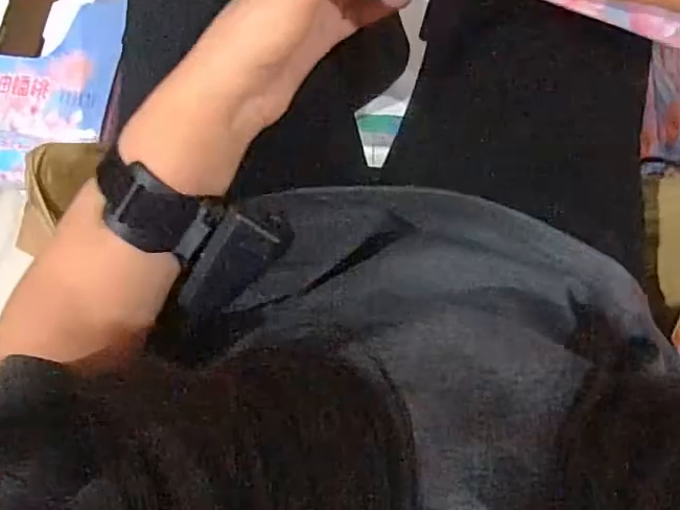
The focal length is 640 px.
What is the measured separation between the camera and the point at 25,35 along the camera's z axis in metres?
0.540

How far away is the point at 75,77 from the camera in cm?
52.3

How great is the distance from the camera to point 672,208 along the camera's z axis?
17.68 inches

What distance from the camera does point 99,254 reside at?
301mm

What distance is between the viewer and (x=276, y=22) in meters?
0.260

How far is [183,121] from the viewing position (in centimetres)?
27.9
